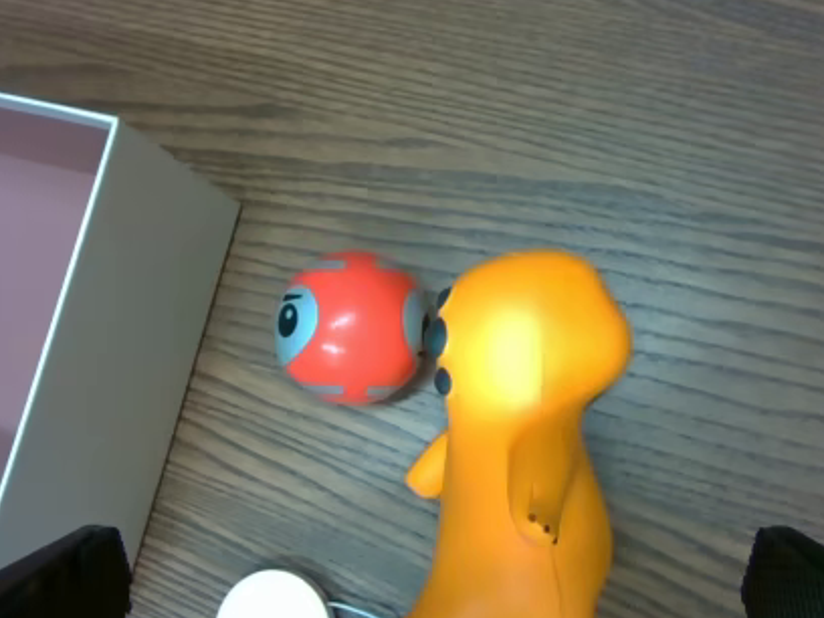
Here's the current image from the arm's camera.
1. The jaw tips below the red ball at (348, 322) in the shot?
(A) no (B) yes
(B)
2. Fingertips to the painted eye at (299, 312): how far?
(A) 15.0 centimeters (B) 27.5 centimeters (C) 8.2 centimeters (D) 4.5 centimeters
(A)
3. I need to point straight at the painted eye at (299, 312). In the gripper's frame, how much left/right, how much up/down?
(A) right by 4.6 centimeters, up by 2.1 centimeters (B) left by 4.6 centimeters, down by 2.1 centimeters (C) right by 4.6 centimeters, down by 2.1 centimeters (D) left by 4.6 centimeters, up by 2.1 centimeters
(B)
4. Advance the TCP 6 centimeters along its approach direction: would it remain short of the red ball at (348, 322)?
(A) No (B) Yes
(B)
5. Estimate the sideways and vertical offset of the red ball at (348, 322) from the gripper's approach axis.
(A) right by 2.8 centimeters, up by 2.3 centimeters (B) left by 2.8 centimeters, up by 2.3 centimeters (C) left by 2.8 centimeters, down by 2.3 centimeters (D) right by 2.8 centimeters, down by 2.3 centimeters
(C)
